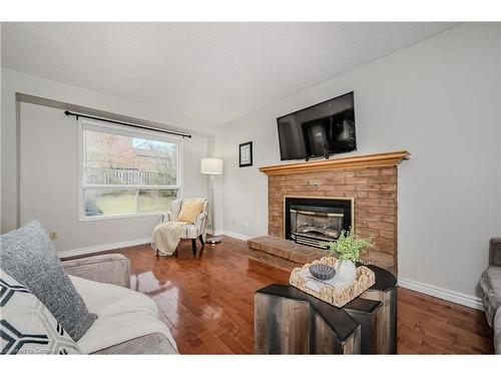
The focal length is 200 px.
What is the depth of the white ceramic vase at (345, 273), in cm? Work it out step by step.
Endpoints: (346, 259), (346, 284)
Real size ≈ 13.6 cm
Size in the image = 284 - 259 = 25 px
Depth = focal length · real size / size in the image = 200 · 13.6 / 25 = 108.8 cm
